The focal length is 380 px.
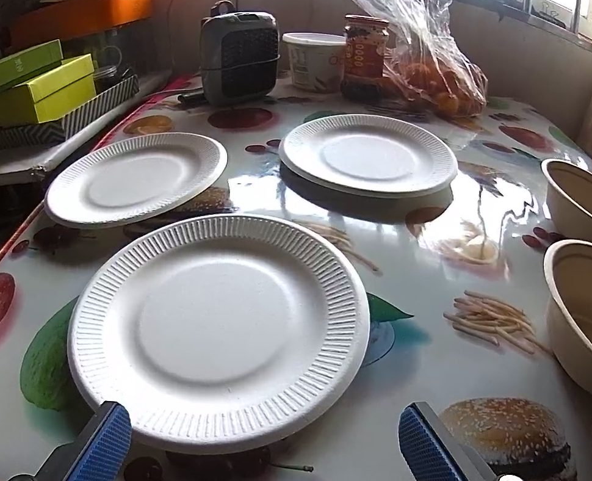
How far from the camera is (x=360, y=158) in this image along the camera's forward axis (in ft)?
1.225

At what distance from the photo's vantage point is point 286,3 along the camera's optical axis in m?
0.687

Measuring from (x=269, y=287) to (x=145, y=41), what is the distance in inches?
29.31

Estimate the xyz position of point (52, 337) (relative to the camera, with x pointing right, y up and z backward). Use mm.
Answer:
(-154, -56, -197)

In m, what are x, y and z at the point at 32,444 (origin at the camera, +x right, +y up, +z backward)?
(-0.140, -0.102, -0.140)

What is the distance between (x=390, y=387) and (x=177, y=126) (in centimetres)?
40.2

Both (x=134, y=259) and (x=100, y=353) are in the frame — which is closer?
(x=100, y=353)

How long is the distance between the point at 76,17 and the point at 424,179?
2.161ft

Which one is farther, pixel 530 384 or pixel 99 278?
pixel 99 278

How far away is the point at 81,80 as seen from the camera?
19.98 inches

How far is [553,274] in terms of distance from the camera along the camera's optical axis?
204 mm

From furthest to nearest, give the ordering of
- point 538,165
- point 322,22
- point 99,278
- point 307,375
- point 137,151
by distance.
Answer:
point 322,22, point 538,165, point 137,151, point 99,278, point 307,375

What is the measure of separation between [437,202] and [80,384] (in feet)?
1.015

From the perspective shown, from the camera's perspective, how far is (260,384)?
0.179 m

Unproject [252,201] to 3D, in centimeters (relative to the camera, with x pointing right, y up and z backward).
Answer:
(-3.5, 3.3, -31.0)

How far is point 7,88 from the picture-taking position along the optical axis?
407 mm

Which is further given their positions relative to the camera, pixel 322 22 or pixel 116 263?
pixel 322 22

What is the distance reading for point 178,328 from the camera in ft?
0.674

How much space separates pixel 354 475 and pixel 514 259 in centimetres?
21.5

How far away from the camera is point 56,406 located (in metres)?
0.160

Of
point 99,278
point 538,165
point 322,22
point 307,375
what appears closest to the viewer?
point 307,375

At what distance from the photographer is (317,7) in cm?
68.4
